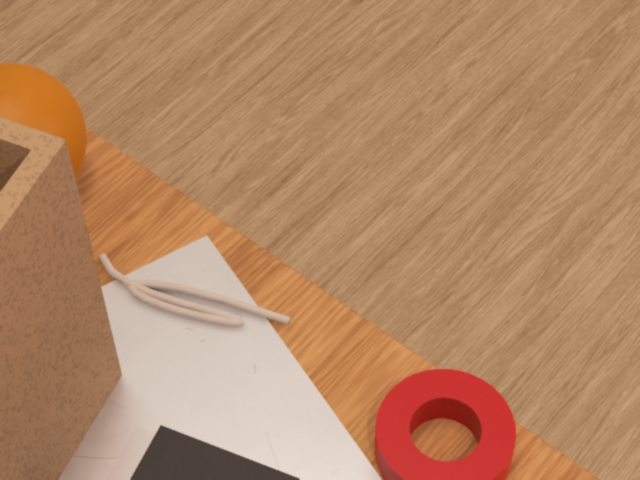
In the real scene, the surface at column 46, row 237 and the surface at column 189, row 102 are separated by 55.7 in, point to point.
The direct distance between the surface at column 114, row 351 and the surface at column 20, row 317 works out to 4.2 in.
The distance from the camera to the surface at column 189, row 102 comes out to 76.3 in.
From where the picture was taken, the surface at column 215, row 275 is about 27.4 in away.
